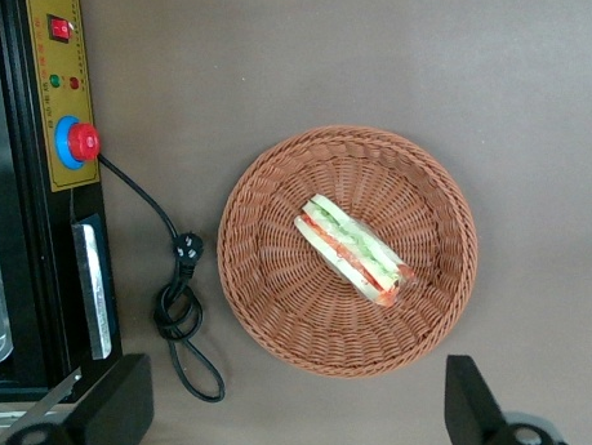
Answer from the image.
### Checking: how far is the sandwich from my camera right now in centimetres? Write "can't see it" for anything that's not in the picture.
About 51.9 cm.

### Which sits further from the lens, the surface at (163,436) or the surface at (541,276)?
The surface at (163,436).

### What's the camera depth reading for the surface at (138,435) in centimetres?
About 14.7 cm.

